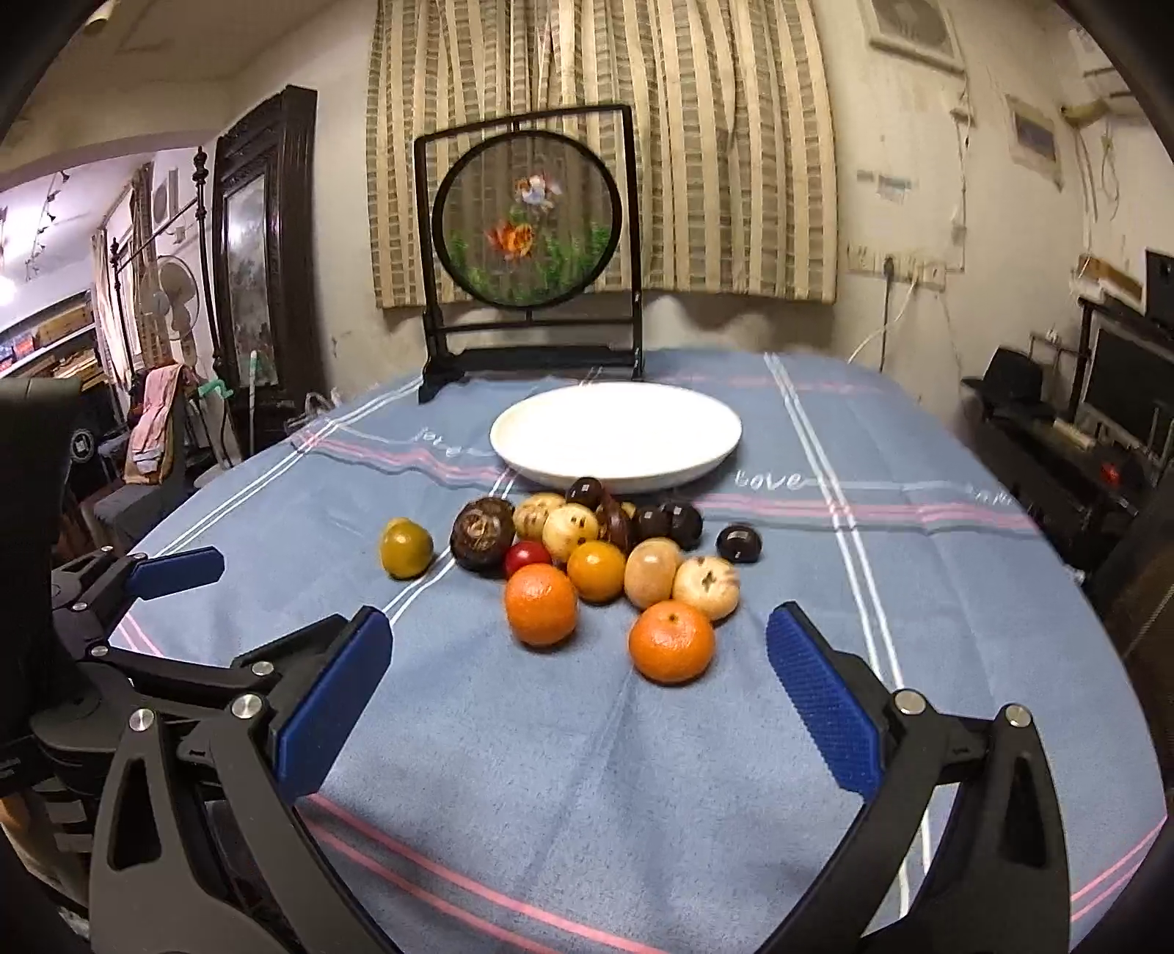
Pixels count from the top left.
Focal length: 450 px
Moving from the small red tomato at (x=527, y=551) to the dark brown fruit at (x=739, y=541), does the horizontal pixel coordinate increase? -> yes
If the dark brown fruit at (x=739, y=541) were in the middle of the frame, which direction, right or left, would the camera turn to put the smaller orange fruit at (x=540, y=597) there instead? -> left
